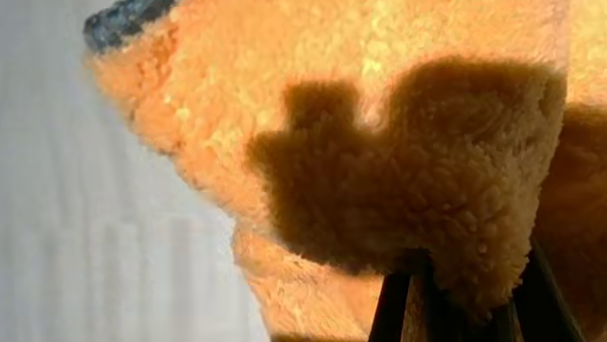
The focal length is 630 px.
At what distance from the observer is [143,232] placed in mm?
201

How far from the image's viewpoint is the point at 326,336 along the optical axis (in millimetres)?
140

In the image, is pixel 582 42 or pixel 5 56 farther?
pixel 5 56

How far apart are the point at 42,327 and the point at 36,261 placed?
0.021m

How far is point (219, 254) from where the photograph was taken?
0.632 feet

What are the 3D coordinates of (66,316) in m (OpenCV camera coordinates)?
(-0.074, 0.046, 0.208)

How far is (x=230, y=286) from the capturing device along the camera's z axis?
0.191 meters

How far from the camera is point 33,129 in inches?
8.45

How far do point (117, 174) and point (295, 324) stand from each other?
0.290ft

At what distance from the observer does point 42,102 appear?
21.4cm

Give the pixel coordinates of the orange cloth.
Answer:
[451,105]

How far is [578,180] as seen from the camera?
12.6 cm

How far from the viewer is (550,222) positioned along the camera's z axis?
0.127 metres

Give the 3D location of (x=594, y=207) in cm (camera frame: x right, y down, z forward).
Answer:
(6.2, 0.7, 12.5)

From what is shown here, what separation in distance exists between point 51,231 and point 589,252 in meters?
0.163
